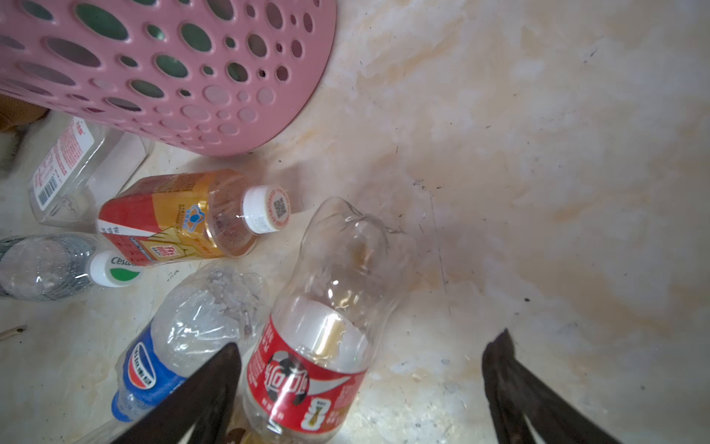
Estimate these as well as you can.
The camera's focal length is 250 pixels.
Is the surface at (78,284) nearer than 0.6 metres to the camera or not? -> Yes.
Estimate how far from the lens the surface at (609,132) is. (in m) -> 0.140 metres.
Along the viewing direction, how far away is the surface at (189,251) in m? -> 0.170 metres.
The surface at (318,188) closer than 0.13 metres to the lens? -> No.
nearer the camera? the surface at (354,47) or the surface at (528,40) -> The surface at (528,40).
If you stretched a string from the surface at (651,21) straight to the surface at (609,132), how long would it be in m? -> 0.065 metres.
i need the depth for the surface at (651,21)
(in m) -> 0.142 metres.
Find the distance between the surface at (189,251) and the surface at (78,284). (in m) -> 0.210 metres.
